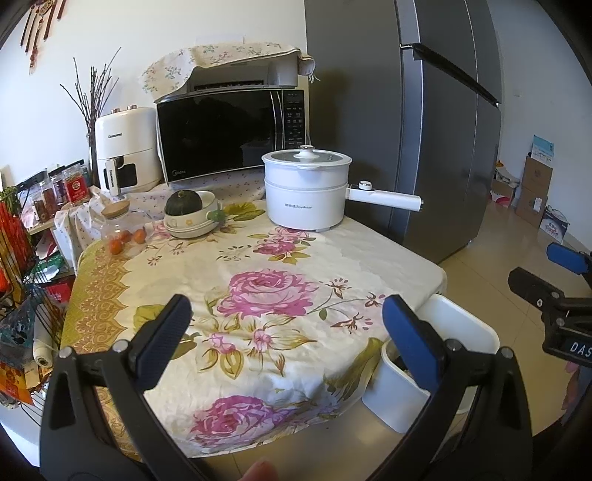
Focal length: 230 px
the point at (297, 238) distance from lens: 551 mm.
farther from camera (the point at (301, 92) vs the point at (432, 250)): The point at (432, 250).
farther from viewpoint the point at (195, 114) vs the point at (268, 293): The point at (195, 114).
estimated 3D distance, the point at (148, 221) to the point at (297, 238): 473 mm.
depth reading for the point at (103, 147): 518 mm.
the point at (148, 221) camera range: 628 mm.
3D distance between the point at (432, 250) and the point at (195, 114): 930 mm.
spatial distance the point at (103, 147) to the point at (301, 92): 662 mm.
